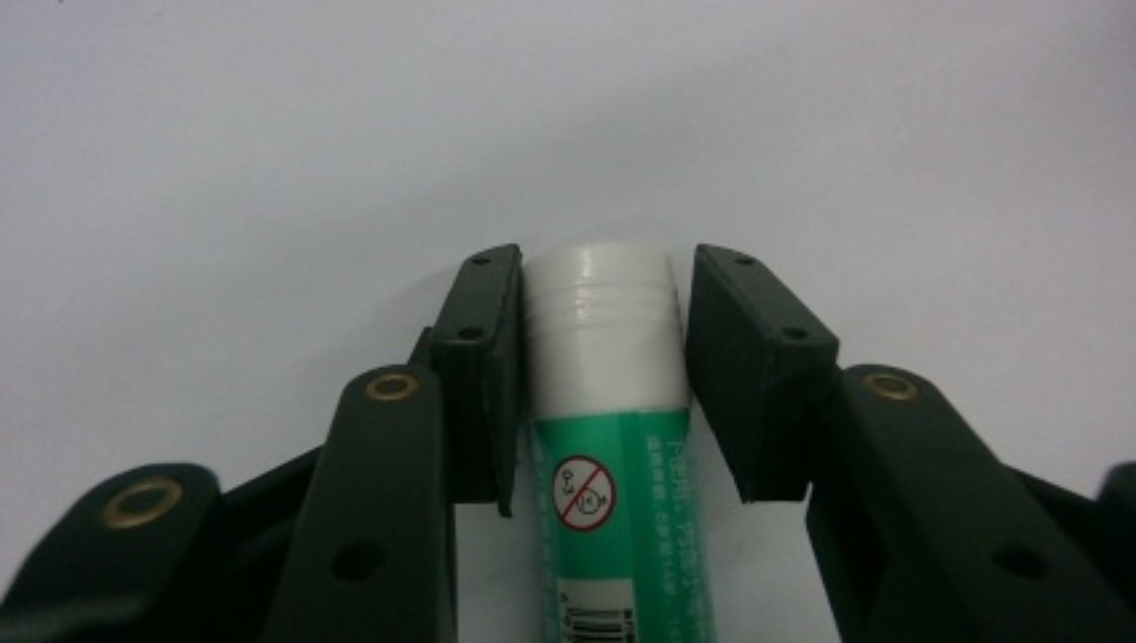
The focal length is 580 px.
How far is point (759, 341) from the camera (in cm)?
7.0
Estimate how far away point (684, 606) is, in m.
0.076
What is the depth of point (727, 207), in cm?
11.4
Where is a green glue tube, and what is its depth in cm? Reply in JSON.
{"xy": [620, 529], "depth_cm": 7.7}
